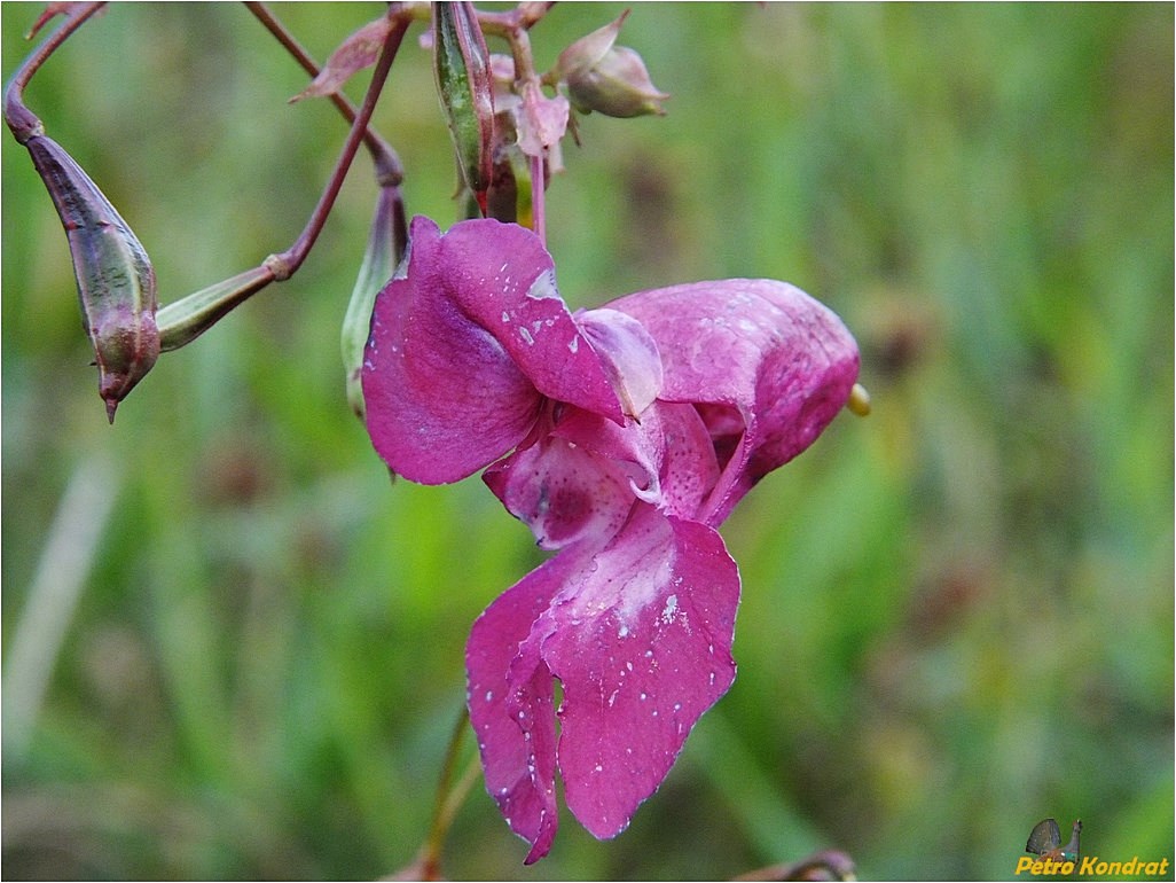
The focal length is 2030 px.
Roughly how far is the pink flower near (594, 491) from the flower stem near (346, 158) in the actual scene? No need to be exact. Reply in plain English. I get 1in.
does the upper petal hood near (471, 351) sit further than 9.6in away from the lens No.
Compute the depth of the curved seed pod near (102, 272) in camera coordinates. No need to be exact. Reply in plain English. I'd estimate 5in.
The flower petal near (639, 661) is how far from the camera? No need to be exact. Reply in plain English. 5in, roughly.
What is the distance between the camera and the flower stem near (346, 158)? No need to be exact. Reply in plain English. Close to 5in.
